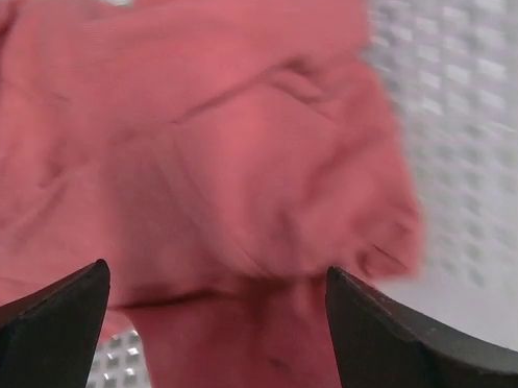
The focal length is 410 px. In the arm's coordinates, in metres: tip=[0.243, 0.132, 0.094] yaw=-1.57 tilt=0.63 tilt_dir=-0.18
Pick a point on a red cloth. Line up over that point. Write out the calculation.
Red cloth: pixel (197, 137)
Going straight down, the gripper lands at: (208, 243)
Offset right in the image ≈ -0.004 m
Offset up in the image ≈ 0.047 m
Image right, in the arm's axes = (cos(yaw), sin(yaw)) = (cos(-1.57), sin(-1.57)) = (0.001, -1.000)
Image up, in the arm's axes = (-sin(yaw), cos(yaw)) = (1.000, 0.001)
Move = offset right × image right + offset up × image up = -0.004 × (0.001, -1.000) + 0.047 × (1.000, 0.001) = (0.047, 0.004) m
Goal = tip + move = (0.243, 0.132) + (0.047, 0.004) = (0.290, 0.136) m
Distance to move = √(0.047² + 0.004²) = 0.047 m
Lined up before the move (within 0.02 m)? 0.047 ≥ 0.02, so no
